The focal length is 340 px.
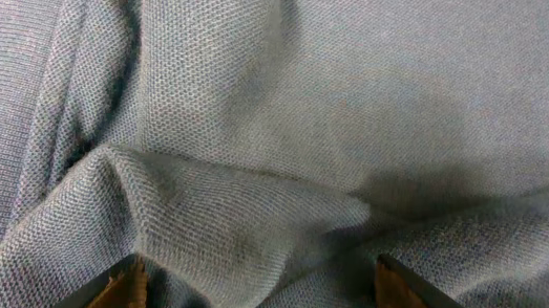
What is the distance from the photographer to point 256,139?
11.1 centimetres

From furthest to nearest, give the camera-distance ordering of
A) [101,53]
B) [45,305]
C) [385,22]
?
[385,22] → [101,53] → [45,305]

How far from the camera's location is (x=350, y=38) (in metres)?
0.126

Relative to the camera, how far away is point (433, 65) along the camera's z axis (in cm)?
13.2

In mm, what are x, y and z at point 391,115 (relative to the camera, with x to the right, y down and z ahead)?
(44, -15, 130)

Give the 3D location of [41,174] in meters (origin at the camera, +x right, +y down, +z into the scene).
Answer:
(-0.074, 0.006, 0.105)

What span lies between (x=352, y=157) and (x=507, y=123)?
66mm

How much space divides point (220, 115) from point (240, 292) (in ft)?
0.164

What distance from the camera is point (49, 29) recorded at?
110 mm

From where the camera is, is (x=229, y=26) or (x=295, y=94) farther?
(x=295, y=94)

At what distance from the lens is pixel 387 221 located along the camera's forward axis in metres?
0.112

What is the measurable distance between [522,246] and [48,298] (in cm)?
13.2

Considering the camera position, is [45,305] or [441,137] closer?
[45,305]

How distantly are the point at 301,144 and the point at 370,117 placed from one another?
2.9 centimetres

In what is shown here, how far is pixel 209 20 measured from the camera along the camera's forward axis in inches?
3.67

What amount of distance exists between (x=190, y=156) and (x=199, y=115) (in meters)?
0.012

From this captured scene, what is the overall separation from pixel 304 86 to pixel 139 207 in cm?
7.3

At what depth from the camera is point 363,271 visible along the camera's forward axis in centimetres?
10.3

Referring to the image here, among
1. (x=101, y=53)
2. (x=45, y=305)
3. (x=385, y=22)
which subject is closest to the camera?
(x=45, y=305)

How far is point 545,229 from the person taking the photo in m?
0.107

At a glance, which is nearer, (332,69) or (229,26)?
(229,26)

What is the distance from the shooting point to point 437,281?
0.097 m

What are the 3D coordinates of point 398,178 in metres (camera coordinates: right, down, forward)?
(0.046, 0.009, 0.129)
